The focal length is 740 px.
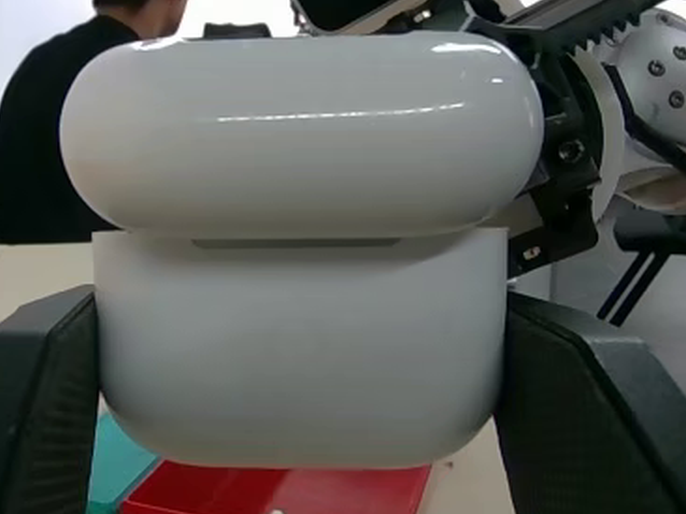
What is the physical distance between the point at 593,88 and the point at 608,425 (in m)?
0.12

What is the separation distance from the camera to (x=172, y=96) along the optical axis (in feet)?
0.26

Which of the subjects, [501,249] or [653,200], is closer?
[501,249]

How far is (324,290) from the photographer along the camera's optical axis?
0.282ft

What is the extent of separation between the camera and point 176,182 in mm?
78

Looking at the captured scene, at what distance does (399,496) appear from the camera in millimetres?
309

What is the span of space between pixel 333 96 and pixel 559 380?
3.9 cm

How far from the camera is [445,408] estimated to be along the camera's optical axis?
87mm

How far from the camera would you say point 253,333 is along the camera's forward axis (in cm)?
8.5

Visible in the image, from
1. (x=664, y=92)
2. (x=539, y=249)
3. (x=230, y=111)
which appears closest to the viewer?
(x=230, y=111)

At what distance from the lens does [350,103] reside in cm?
7.8

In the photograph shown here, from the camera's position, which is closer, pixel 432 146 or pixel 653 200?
pixel 432 146

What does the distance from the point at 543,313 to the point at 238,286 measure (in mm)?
37

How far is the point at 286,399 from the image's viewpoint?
0.09 m

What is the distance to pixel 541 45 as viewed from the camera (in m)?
0.15

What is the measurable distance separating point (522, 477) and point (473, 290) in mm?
24

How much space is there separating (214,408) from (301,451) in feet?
0.04

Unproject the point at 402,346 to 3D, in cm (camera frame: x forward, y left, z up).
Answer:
(8.6, -0.7, -1.0)

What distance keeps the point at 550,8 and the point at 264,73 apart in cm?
10.1

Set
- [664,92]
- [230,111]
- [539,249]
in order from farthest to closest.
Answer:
[664,92] → [539,249] → [230,111]

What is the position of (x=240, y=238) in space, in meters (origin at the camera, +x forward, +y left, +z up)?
(0.084, 0.012, 0.002)

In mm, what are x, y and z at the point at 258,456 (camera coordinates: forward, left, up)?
(90, 10, -25)

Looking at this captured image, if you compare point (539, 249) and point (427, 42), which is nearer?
point (427, 42)
